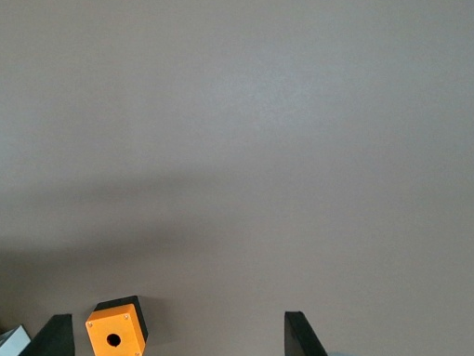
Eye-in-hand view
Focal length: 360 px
| forward reach from fingertips to the orange box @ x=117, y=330 | 0.367 metres |
| in-plane offset from the gripper's centerline to the orange box | left by 0.117 metres, then down by 0.203 metres |
